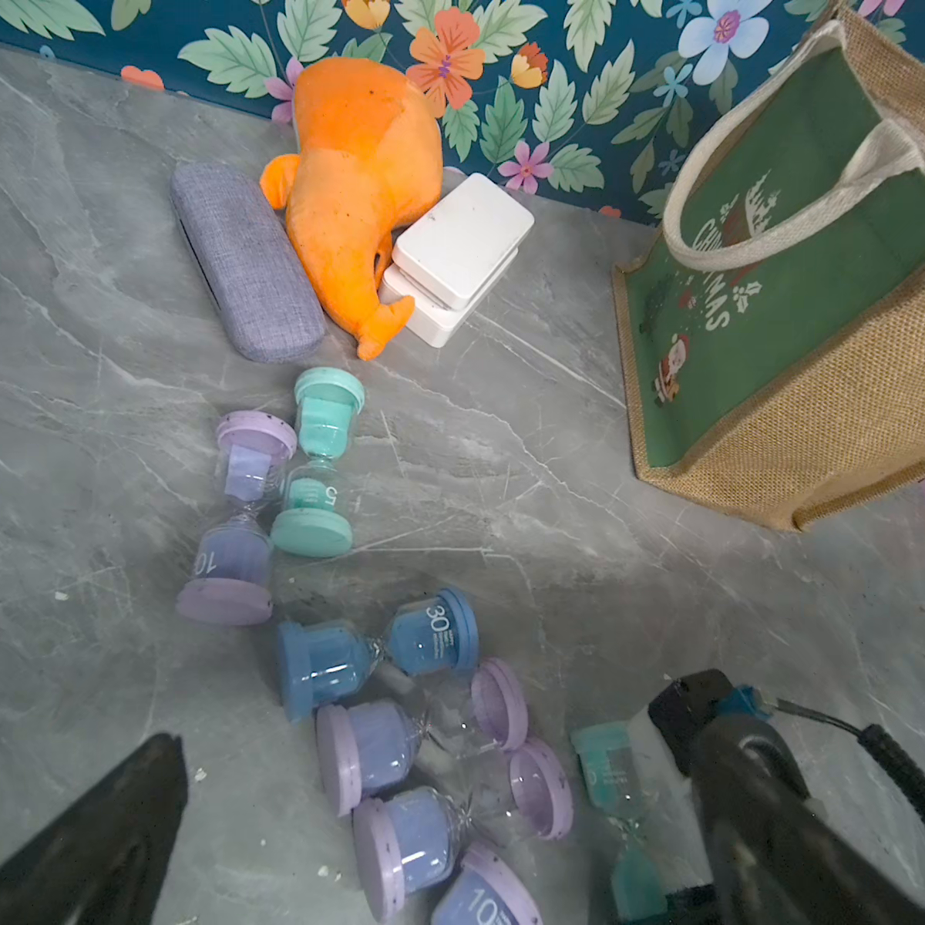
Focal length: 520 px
Would you say the plush orange toy is less than 0.85 meters from the gripper's fingertips? Answer in JSON. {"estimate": true}
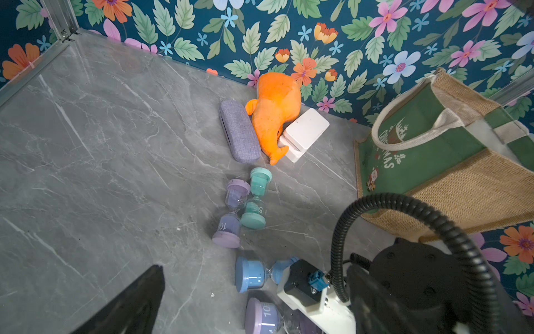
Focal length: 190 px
Would you say the grey fabric case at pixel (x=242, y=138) is less than 0.2 meters from the gripper's fingertips? Answer in JSON. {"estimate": false}
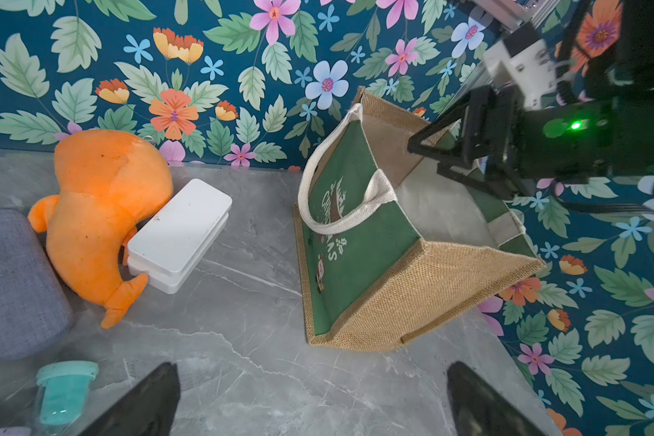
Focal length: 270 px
Would you say the orange plush toy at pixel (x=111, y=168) is less than 0.19 meters from the gripper's fingertips? Answer in JSON. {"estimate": false}
